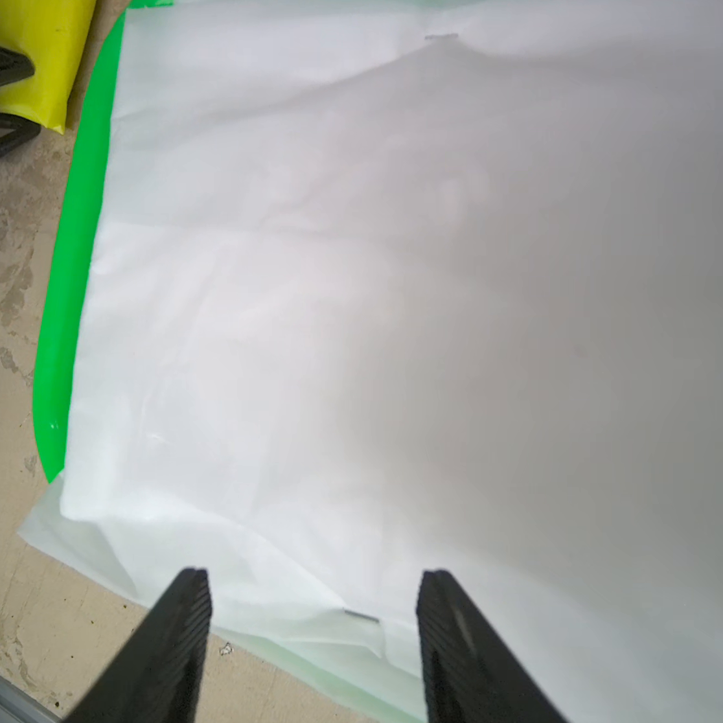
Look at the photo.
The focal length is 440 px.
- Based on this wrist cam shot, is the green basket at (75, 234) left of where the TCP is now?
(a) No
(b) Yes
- (b)
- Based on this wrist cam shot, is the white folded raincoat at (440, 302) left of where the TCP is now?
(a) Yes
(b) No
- (b)
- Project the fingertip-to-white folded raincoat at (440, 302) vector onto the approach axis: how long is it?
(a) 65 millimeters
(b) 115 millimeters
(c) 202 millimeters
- (a)
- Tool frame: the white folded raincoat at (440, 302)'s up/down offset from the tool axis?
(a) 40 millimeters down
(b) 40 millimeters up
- (b)
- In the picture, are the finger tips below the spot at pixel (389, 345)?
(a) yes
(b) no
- (a)
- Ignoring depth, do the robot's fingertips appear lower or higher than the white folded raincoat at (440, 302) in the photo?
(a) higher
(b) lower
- (b)
